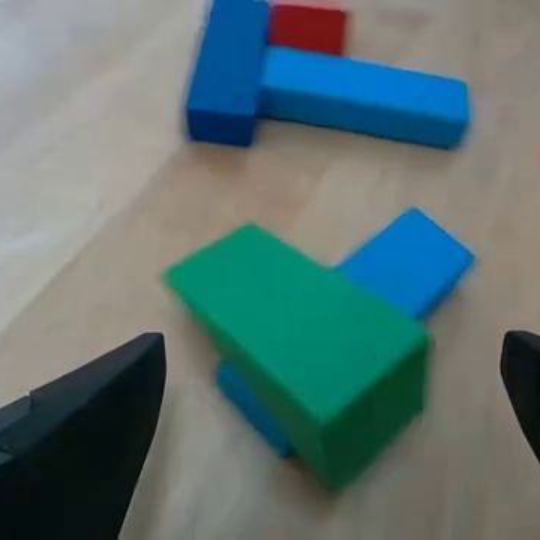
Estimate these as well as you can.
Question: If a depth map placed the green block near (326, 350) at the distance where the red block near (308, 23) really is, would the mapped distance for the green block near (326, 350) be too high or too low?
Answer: too high

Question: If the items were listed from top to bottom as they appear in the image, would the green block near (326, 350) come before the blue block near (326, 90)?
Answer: no

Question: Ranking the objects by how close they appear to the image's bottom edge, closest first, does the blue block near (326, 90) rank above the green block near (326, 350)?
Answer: no

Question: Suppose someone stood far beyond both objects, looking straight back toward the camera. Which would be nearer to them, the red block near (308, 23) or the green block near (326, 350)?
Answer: the red block

